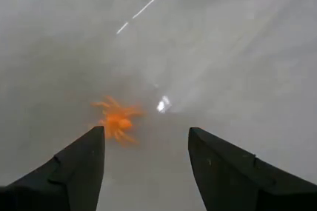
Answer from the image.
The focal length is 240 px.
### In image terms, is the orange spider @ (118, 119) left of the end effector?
yes

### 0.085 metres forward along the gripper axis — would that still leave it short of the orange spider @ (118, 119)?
no

